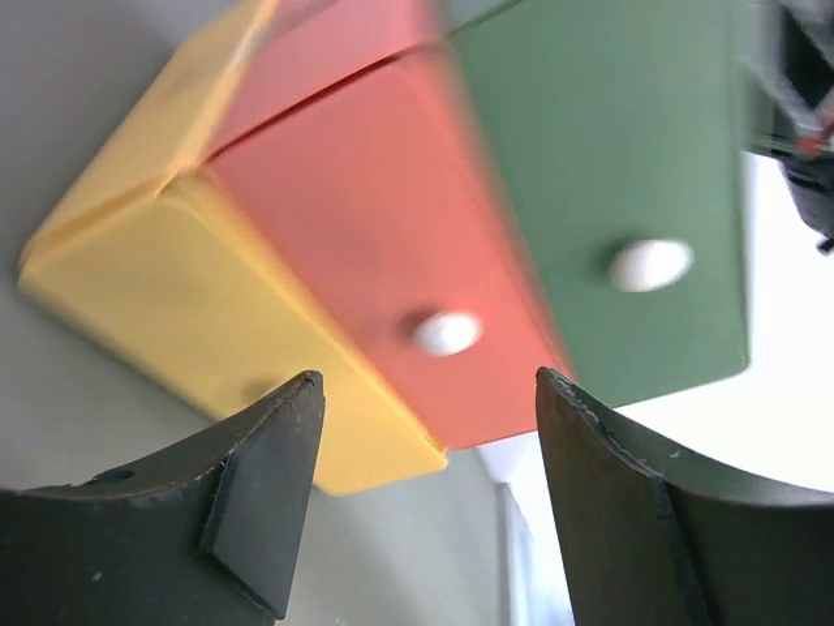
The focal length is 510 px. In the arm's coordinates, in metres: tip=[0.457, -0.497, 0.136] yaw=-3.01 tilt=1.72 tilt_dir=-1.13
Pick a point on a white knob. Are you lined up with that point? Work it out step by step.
White knob: pixel (653, 264)
Going straight down, the gripper lands at: (159, 485)
Offset right in the image: about 0.012 m
Offset up in the image: about 0.031 m
Image right, in the arm's axes = (cos(yaw), sin(yaw)) = (cos(-3.01), sin(-3.01)) = (-0.991, -0.131)
Image up, in the arm's axes = (-sin(yaw), cos(yaw)) = (0.131, -0.991)
Move = offset right * image right + offset up * image up = 0.012 * (-0.991, -0.131) + 0.031 * (0.131, -0.991) = (-0.008, -0.032) m
New position = tip + move = (0.457, -0.497) + (-0.008, -0.032) = (0.449, -0.529) m
Distance to move = sqrt((-0.008)^2 + (-0.032)^2) = 0.033 m
Lined up (within 0.02 m)? 0.033 >= 0.02, so no
